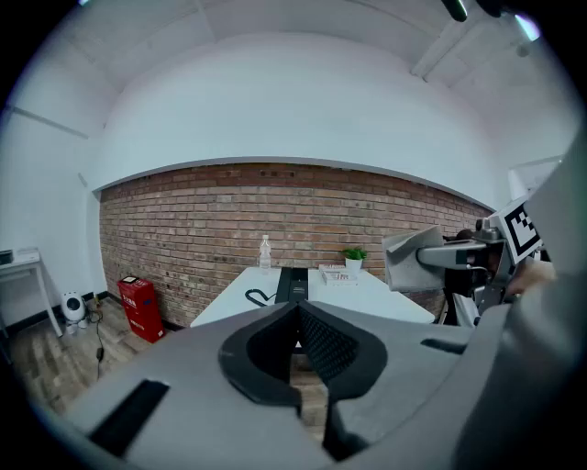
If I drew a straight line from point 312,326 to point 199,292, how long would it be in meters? 1.180
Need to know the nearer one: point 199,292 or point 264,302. point 264,302
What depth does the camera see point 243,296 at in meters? 0.514
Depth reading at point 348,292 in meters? 0.588
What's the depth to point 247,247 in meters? 0.891
